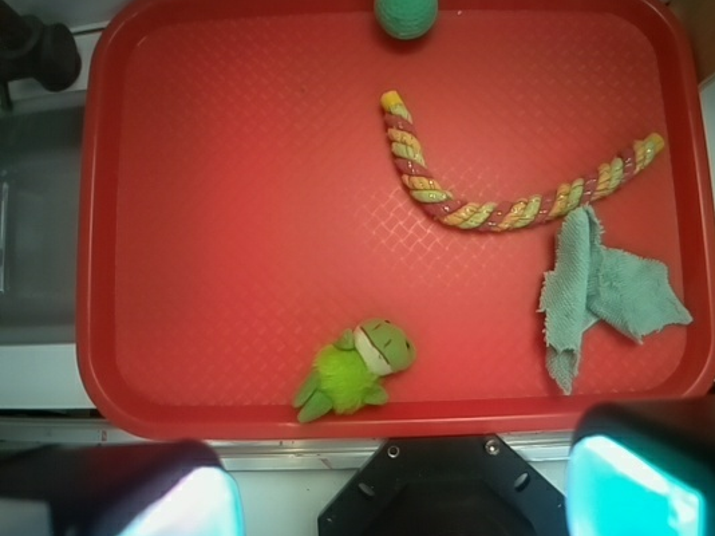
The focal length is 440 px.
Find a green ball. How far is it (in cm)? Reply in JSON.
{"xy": [406, 6], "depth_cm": 29.3}
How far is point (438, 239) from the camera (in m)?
0.304
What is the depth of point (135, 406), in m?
0.296
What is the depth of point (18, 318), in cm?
32.2
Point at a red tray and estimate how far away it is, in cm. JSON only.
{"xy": [241, 168], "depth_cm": 31.0}
